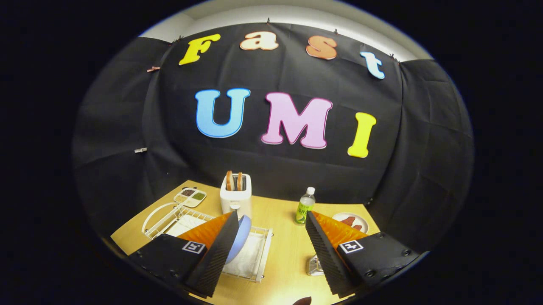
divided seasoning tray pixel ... (190, 196)
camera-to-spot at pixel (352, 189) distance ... 80 cm.
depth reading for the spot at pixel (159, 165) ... 73 cm.
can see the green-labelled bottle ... True.
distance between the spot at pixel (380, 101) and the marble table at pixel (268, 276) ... Marble table not visible.
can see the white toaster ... True.
